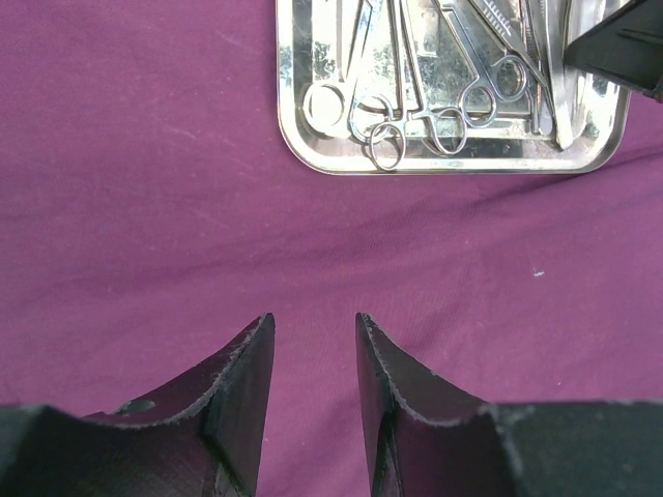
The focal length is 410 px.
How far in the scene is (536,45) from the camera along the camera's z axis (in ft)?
0.84

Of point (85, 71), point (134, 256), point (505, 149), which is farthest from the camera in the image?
point (505, 149)

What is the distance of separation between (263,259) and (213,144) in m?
0.07

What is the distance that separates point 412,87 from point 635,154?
0.630 feet

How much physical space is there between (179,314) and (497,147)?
227 millimetres

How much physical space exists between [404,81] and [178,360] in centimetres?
21.4

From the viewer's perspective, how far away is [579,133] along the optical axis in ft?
0.92

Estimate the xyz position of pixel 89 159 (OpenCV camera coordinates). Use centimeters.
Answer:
(-12.7, -4.7, 20.4)

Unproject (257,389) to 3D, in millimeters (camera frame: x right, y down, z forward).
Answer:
(-21, 36, 106)

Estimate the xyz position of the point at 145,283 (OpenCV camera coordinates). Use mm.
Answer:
(-108, 18, 226)

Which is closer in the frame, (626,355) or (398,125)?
(398,125)

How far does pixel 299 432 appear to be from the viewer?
0.28 metres

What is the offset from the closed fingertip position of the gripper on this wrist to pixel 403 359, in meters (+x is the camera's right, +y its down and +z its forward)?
(0.024, 0.002, -0.050)

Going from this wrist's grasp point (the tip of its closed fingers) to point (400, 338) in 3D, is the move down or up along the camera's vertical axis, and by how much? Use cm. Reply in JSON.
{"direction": "down", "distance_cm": 3.5}

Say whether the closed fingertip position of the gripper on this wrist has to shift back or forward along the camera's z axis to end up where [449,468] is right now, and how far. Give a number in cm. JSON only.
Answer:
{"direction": "back", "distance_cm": 10.4}

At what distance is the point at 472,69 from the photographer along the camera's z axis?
24.9 cm

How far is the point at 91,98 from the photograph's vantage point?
0.20m

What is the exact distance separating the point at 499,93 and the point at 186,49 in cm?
18.9

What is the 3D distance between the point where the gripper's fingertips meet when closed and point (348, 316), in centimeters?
11.9

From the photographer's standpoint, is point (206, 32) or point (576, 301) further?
point (576, 301)

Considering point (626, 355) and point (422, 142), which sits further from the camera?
point (626, 355)

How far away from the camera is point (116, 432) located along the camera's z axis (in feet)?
0.14

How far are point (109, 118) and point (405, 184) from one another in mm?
169

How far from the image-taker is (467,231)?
27.5 cm

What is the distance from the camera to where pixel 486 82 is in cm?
25.4

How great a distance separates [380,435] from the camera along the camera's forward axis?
0.248 ft

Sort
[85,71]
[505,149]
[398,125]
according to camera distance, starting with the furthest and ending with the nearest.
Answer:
1. [505,149]
2. [398,125]
3. [85,71]
